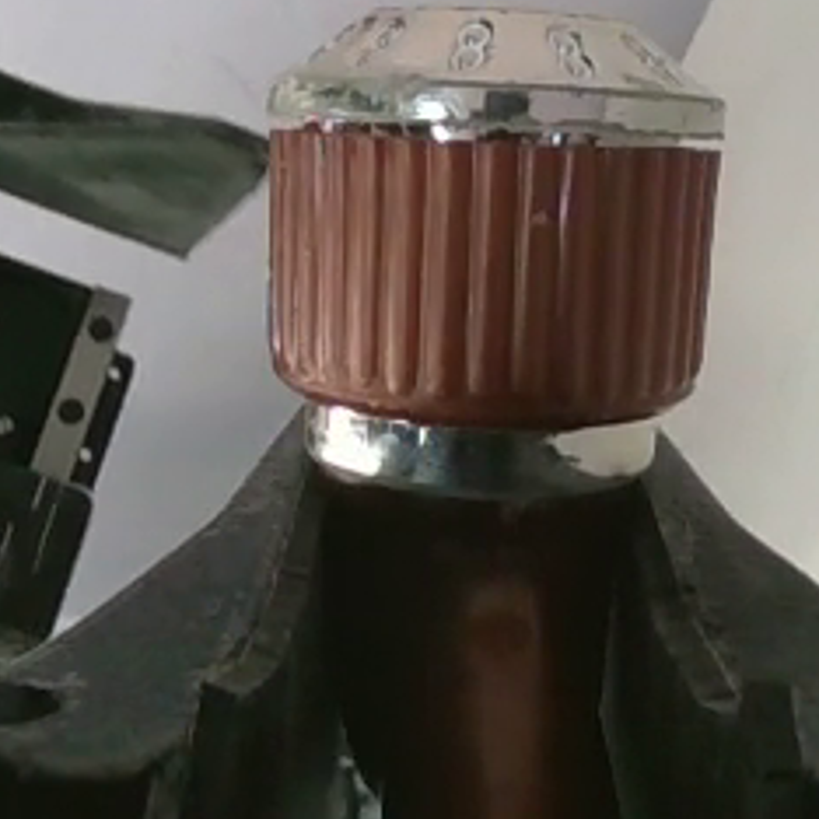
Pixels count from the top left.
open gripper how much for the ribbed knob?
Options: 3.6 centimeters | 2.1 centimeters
3.6 centimeters
